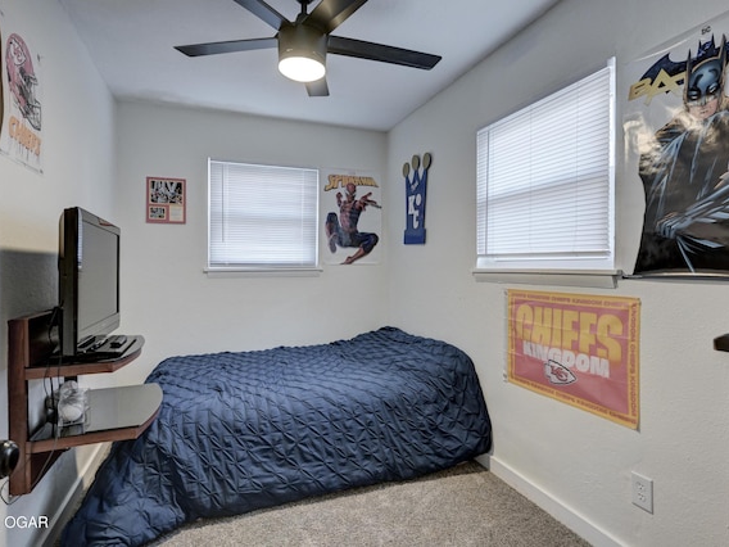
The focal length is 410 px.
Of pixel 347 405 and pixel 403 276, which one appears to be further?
pixel 403 276

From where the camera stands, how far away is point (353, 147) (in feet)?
12.3

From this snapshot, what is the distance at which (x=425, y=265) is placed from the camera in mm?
3178

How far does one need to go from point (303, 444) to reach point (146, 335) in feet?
5.85

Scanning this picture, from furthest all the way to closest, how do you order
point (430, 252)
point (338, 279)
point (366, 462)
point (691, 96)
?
point (338, 279), point (430, 252), point (366, 462), point (691, 96)

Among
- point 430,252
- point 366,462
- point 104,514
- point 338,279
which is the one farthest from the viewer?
point 338,279

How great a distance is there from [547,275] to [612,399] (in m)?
0.62

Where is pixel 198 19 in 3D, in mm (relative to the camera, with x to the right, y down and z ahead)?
(-837, -1277, 2084)

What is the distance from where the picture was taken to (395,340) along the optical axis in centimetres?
328

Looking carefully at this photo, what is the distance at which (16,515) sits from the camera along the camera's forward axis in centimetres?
145

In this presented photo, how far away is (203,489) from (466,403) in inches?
57.8

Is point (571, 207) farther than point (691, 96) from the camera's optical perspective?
Yes

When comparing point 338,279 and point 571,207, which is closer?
point 571,207

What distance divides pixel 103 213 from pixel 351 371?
1926 millimetres

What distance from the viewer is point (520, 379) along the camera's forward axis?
7.22 ft

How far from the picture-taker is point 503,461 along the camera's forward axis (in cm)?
235

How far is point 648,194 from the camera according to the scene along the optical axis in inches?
61.1

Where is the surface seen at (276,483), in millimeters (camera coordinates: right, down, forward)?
(-420, 1003, 1978)

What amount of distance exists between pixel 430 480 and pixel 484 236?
1433 millimetres

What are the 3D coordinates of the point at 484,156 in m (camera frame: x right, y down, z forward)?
(0.73, -0.71, 2.51)

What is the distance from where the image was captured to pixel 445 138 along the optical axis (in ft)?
9.52

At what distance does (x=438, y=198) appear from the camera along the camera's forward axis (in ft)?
9.82

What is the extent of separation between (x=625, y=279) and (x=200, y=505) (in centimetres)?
206
